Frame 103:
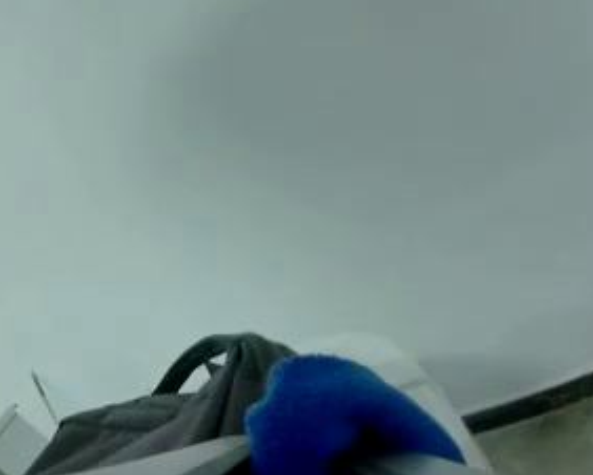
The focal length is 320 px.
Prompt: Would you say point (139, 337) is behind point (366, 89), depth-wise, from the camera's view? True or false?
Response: True.

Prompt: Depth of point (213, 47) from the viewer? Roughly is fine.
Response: 41 cm.

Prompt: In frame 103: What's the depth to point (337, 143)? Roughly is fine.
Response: 44 cm.

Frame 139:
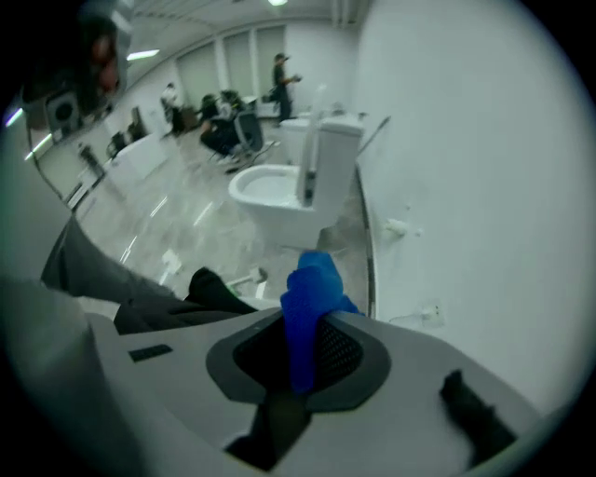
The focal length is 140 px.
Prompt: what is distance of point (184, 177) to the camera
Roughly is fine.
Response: 136 cm.

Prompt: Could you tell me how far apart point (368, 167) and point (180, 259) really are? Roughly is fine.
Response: 160 cm.

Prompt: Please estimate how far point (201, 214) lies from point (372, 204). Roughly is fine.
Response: 135 cm.

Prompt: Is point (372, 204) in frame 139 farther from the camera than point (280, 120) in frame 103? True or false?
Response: True.

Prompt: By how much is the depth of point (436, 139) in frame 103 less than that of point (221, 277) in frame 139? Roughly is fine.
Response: 36 cm.

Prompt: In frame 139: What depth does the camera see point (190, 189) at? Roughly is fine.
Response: 122 cm.

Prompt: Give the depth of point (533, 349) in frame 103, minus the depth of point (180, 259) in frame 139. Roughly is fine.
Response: -30 cm.

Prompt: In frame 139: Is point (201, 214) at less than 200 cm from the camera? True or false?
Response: True.

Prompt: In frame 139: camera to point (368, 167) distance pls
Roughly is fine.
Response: 103 cm.

